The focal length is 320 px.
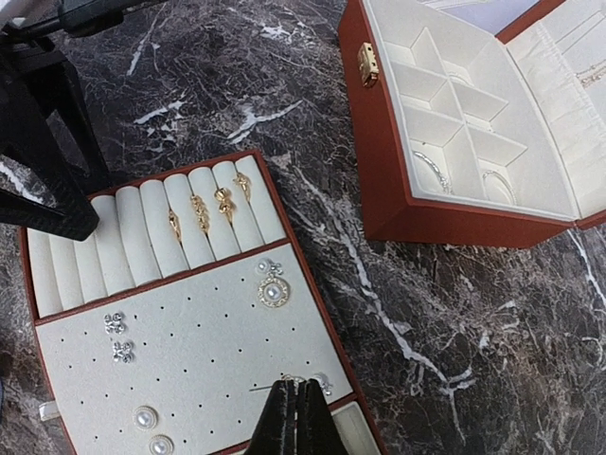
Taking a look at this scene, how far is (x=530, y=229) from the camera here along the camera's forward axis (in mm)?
199

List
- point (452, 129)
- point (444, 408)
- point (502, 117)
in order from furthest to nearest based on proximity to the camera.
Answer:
point (502, 117)
point (452, 129)
point (444, 408)

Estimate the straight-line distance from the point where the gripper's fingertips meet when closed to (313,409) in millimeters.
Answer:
21

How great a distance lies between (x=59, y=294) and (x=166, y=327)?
63 millimetres

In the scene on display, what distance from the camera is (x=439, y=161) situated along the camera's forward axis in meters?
0.247

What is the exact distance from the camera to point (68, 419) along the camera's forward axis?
11.4 cm

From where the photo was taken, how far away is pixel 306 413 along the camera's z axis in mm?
72

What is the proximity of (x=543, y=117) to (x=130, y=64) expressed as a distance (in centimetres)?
38.1

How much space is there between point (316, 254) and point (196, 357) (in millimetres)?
96

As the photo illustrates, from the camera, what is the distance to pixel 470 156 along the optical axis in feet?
0.718

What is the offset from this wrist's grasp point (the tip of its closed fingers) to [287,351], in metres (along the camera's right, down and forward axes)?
(-0.004, 0.009, 0.060)

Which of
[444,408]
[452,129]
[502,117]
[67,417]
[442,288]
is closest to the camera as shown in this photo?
[67,417]

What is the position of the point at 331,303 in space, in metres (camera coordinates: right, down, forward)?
(0.023, 0.045, 0.191)

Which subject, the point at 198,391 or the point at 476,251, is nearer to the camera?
the point at 198,391

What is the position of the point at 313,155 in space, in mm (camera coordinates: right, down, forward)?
(14, -52, 227)

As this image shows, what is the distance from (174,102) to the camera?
22.0cm

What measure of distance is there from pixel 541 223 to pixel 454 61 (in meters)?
0.227

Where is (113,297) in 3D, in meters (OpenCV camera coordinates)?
(-0.091, 0.035, 0.144)

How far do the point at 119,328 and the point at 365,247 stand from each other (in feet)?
0.506

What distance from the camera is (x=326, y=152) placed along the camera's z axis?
0.757 feet

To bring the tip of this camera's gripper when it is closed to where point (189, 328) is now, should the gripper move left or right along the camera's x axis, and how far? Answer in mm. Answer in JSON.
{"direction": "left", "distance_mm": 51}

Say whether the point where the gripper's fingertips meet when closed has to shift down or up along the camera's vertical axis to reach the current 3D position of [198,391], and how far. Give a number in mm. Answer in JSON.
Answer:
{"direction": "down", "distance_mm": 26}

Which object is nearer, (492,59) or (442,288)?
(442,288)

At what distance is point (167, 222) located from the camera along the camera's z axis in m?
0.165

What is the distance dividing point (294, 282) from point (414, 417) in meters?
0.121

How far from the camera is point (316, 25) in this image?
291 mm

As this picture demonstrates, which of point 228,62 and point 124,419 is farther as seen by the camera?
point 228,62
